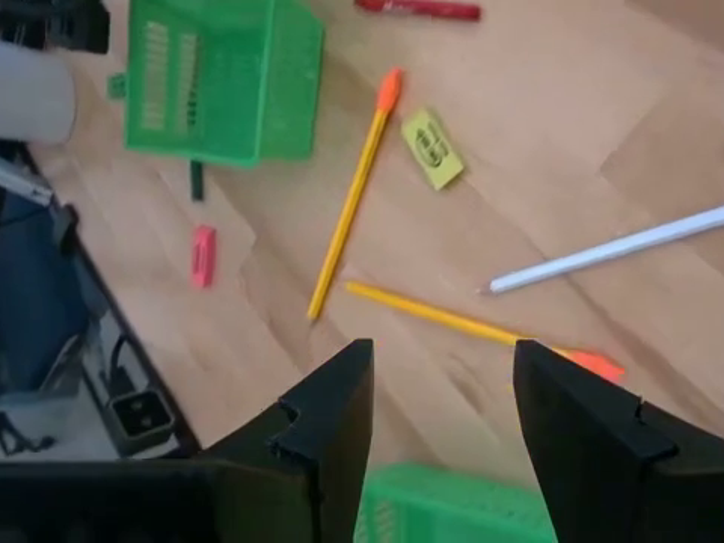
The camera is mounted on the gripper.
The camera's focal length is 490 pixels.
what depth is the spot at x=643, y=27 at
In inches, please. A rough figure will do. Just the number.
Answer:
8
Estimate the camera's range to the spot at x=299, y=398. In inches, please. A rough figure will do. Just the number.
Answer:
3
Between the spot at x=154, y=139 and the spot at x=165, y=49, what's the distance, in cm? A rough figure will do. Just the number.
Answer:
7
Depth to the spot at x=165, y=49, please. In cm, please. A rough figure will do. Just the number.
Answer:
38
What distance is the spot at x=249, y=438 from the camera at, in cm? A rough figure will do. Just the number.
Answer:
6
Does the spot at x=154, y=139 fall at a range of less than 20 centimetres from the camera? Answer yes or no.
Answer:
no
